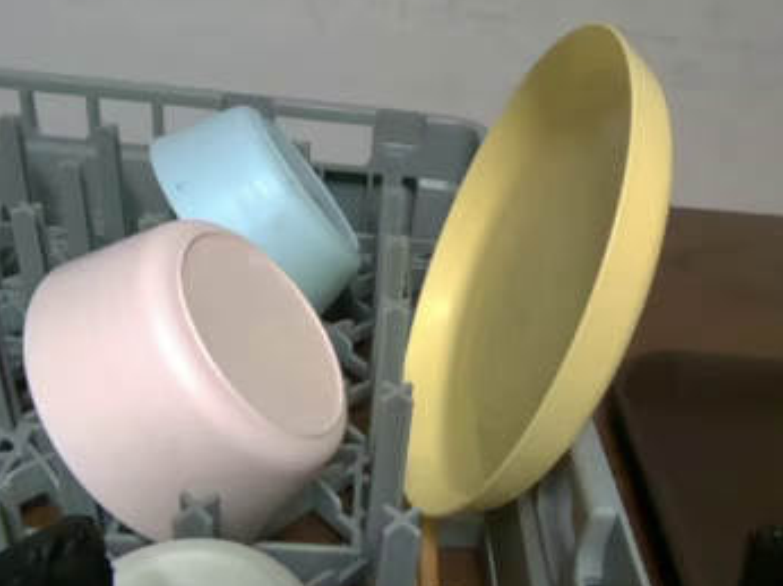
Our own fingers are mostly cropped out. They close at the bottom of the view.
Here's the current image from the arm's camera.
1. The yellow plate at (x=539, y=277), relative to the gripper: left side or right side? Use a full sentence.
Aligning the TCP with the yellow plate requires a shift to the right.
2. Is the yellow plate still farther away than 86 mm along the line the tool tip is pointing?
yes
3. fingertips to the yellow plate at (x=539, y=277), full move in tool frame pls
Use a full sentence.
The gripper should go 49 mm right, 51 mm down and 203 mm forward.
